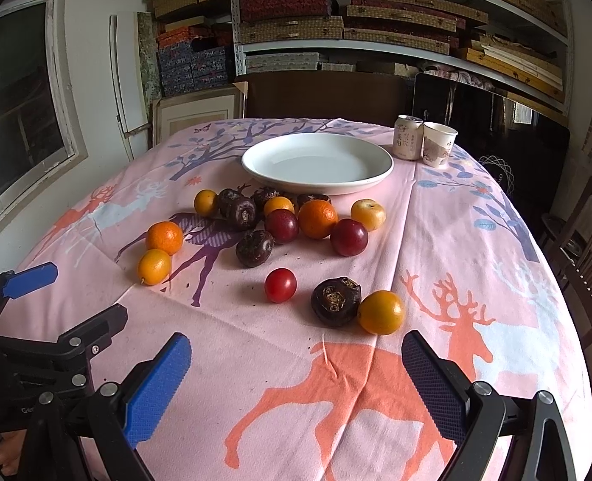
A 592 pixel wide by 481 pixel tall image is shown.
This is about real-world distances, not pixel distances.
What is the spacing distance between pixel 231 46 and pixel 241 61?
0.479 feet

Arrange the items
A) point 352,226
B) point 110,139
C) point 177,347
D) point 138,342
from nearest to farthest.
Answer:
point 177,347
point 138,342
point 352,226
point 110,139

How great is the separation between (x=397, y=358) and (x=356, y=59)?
1484mm

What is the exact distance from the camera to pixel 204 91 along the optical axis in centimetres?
125.9

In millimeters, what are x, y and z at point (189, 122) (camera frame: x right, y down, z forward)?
(-622, -704, 1339)

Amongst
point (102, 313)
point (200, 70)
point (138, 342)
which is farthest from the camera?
point (200, 70)

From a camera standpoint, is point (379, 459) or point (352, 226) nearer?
point (379, 459)

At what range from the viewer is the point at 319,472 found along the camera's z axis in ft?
0.369

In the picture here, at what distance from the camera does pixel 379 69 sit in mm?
1114

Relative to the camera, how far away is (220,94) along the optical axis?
4.088ft

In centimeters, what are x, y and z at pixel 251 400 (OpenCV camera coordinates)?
(-3.2, 11.1, 15.6)

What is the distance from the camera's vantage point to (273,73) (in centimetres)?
117.9

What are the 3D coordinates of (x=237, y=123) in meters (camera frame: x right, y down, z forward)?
(-0.180, -0.362, 0.734)

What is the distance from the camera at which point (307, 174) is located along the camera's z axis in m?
0.431

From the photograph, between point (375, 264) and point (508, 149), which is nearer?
point (375, 264)

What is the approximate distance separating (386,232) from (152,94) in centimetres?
177.1

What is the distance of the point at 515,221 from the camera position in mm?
306

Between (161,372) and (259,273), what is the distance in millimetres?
188

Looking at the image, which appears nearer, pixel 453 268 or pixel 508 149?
pixel 453 268

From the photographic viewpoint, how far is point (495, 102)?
849mm

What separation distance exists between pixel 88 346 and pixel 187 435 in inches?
3.67

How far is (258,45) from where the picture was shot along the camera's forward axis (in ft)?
3.603

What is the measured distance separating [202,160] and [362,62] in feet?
3.921
